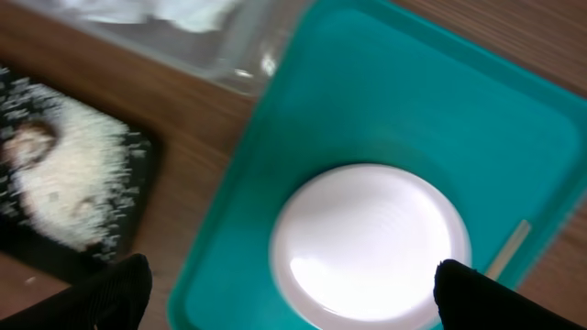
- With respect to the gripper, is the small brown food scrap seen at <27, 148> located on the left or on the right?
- left
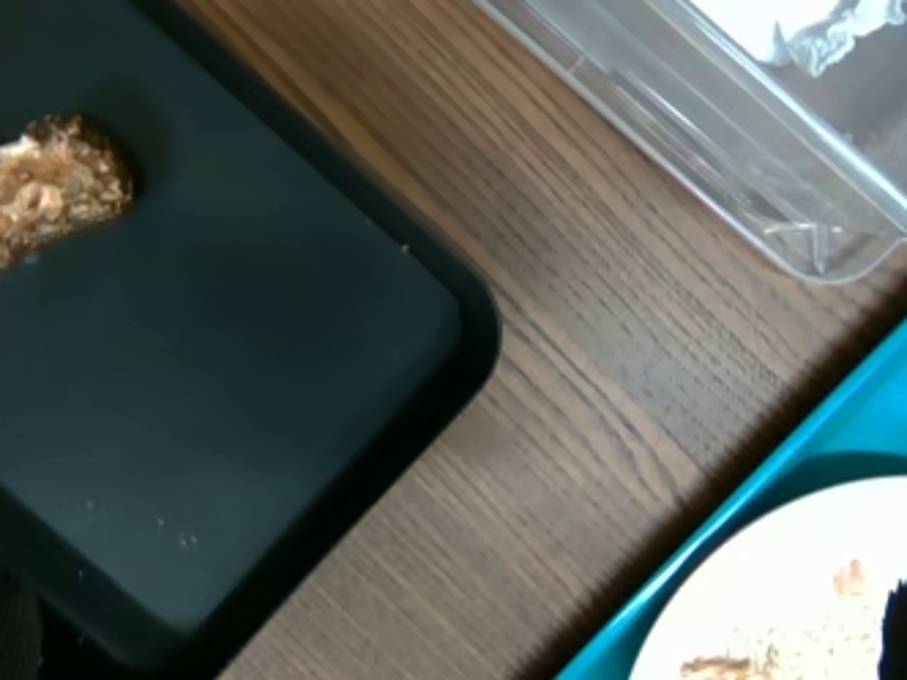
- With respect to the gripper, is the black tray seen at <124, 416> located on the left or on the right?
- left
